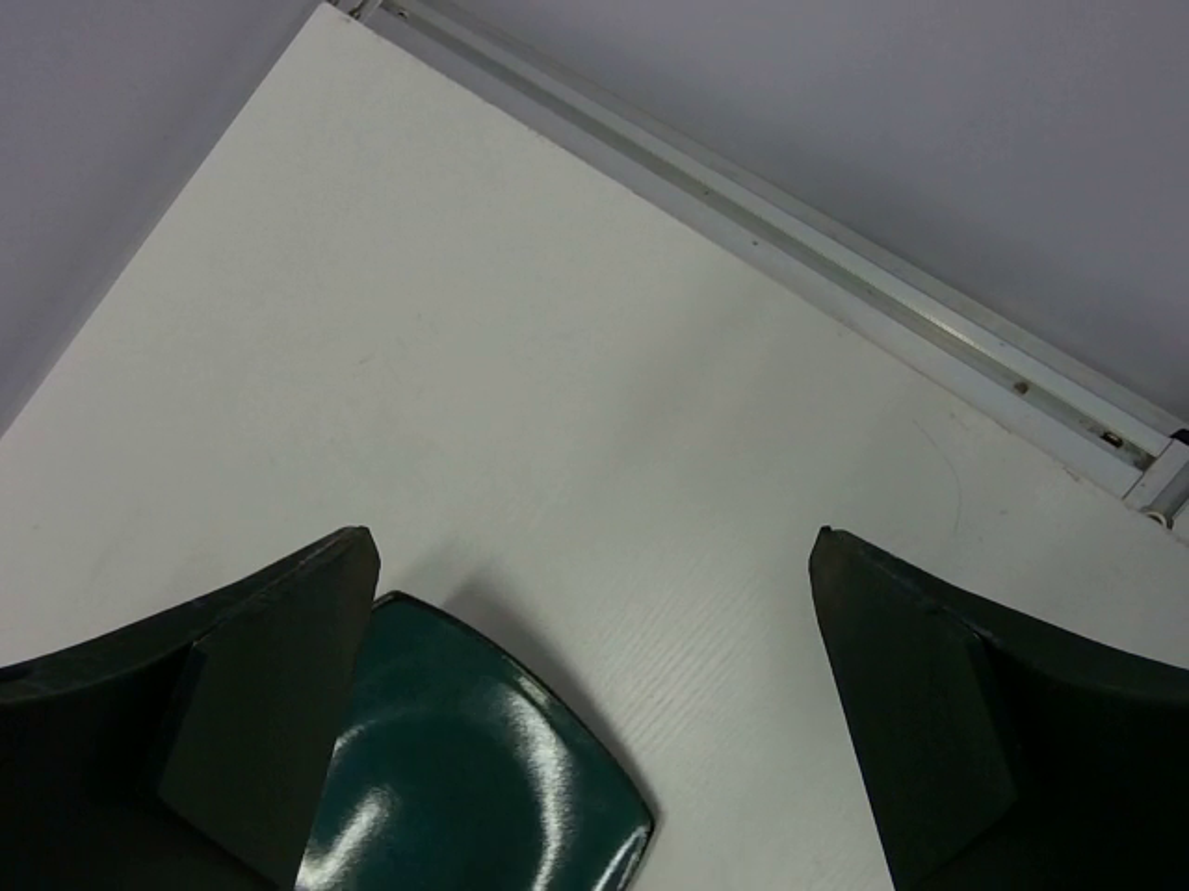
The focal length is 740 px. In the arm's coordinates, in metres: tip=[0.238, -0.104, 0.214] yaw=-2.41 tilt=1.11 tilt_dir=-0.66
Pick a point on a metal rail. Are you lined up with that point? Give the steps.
Metal rail: at (799, 231)
Spot straight below the gripper: (747, 582)
Offset right in the picture ≈ 0.035 m
Offset up in the picture ≈ 0.184 m
Picture right, in the arm's axes = (cos(yaw), sin(yaw)) = (cos(-2.41), sin(-2.41)) = (-0.744, -0.668)
Picture up, in the arm's axes = (-sin(yaw), cos(yaw)) = (0.668, -0.744)
Move = offset right × picture right + offset up × picture up = 0.035 × (-0.744, -0.668) + 0.184 × (0.668, -0.744) = (0.097, -0.160) m
Target = tip + move = (0.238, -0.104) + (0.097, -0.160) = (0.335, -0.264) m
Length of the move = √(0.097² + (-0.160)²) = 0.187 m
Lined up (within 0.02 m)? 0.187 ≥ 0.02, so no
